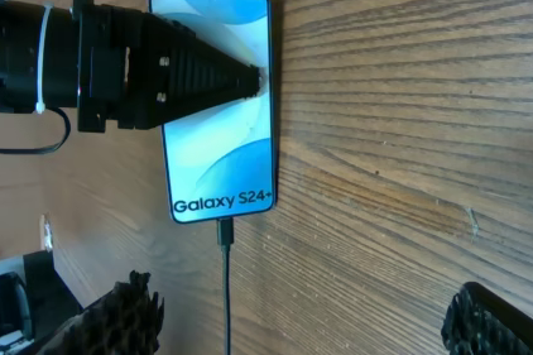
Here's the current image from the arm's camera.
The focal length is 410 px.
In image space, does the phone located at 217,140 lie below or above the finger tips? above
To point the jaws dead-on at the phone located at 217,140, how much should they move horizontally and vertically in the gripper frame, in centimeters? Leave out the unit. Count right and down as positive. -6.6, 3.9
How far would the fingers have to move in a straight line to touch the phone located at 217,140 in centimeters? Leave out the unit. 20.1
